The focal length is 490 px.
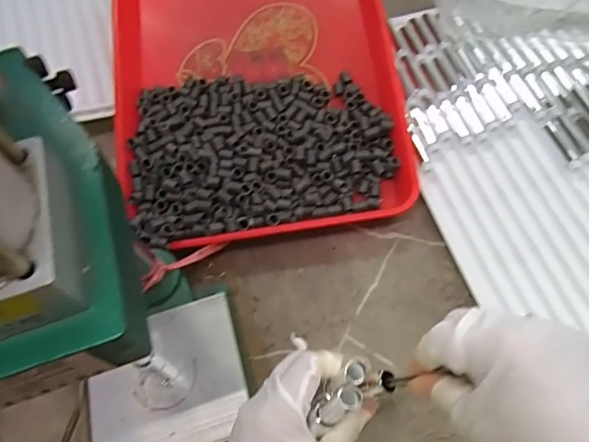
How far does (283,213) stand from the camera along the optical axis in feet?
1.611

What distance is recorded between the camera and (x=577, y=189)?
46.9cm

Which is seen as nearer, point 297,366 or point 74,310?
point 74,310

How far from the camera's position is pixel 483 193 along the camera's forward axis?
485mm

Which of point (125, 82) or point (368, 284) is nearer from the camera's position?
point (368, 284)

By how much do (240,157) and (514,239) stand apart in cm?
28.6

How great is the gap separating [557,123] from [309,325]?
336 mm

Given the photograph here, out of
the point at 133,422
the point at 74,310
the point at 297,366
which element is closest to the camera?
the point at 74,310

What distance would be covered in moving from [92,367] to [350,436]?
0.173 meters

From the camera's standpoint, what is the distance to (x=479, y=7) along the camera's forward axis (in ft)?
1.943

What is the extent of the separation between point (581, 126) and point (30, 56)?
1.618 feet

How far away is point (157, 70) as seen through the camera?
587 millimetres

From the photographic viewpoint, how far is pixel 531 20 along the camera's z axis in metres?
0.574

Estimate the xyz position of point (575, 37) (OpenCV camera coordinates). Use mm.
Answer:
(326, -213, 552)

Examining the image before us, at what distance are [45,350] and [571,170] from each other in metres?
0.481

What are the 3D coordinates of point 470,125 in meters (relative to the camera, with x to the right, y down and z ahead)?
(0.190, -0.103, 0.519)

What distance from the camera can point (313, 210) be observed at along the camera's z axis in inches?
19.76

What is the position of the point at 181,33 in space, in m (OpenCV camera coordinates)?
(-0.131, -0.221, 0.602)

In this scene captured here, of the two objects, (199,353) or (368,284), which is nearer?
(199,353)

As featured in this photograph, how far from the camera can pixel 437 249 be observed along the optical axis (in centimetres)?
47.1

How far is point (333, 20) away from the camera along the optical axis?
1.920 feet

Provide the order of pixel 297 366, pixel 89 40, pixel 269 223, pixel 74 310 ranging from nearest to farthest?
pixel 74 310 < pixel 297 366 < pixel 269 223 < pixel 89 40

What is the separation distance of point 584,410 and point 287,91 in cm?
43.1
